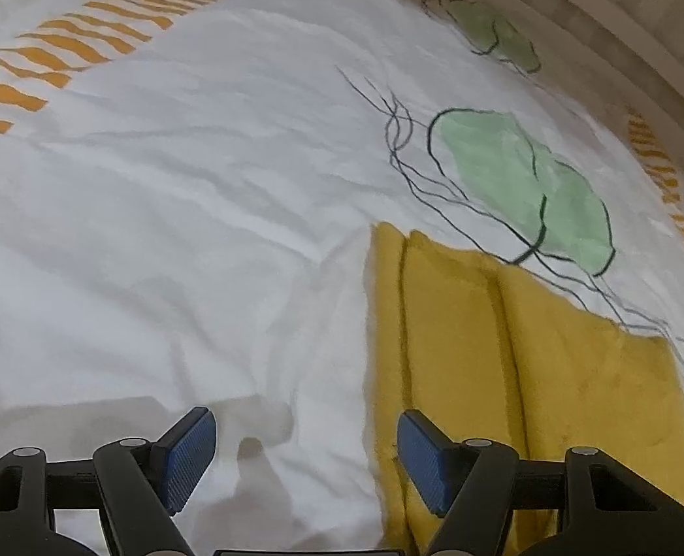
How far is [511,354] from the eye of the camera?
262 millimetres

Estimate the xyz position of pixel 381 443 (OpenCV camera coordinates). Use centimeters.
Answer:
(1.7, 6.8, 19.2)

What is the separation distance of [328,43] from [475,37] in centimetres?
38.8

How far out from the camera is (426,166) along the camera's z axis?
1.295 ft

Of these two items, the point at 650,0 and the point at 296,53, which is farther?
the point at 650,0

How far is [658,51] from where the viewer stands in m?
0.90

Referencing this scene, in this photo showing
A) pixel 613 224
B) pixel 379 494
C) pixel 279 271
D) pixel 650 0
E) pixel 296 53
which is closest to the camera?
pixel 379 494

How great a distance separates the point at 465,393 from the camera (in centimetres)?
22.9

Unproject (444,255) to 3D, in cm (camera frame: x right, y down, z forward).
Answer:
(6.3, -1.4, 29.8)

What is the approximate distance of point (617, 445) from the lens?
255mm

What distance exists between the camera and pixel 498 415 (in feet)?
0.75

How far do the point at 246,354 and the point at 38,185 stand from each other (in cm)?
13.6

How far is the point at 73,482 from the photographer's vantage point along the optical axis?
0.08 meters

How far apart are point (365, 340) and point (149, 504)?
16.4cm

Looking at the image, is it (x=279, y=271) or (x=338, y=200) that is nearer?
(x=279, y=271)

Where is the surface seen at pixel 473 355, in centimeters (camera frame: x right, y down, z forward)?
(7.0, 4.0, 24.9)

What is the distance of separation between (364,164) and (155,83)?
16.0 centimetres

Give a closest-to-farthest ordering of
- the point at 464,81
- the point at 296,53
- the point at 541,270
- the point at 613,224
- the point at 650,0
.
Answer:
the point at 541,270 → the point at 296,53 → the point at 613,224 → the point at 464,81 → the point at 650,0

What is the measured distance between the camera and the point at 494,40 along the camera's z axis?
2.527ft

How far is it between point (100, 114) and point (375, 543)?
0.27 metres

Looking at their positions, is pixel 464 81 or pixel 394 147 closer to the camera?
pixel 394 147

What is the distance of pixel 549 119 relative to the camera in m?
0.63

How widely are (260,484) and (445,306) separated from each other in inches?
5.75
